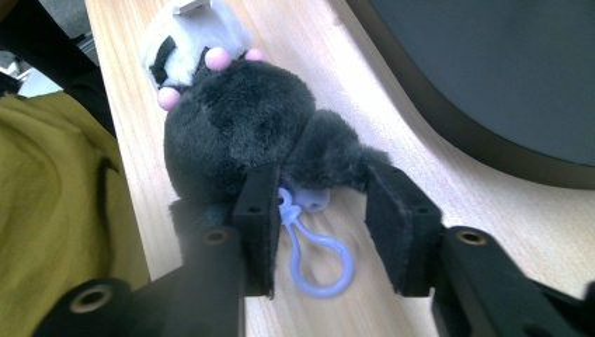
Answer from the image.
[request] Distance of the small plush keychain toy @ (242, 122) from the lens? Answer in a sentence.
[reply] From where the picture was taken, the small plush keychain toy @ (242, 122) is about 122 millimeters away.
[request] Distance of the spot at (553, 66) from the lens? Answer in a sentence.
[reply] From where the picture was taken, the spot at (553, 66) is about 137 millimeters away.
[request] Distance of the lilac plastic clasp @ (319, 264) from the lens? Answer in a sentence.
[reply] From where the picture was taken, the lilac plastic clasp @ (319, 264) is about 144 millimeters away.
[request] Distance of the spot at (306, 308) from the lens? Answer in a sentence.
[reply] From where the picture was taken, the spot at (306, 308) is about 140 millimeters away.
[request] Distance of the spot at (428, 127) from the lens? Answer in a sentence.
[reply] From where the picture was taken, the spot at (428, 127) is about 148 millimeters away.
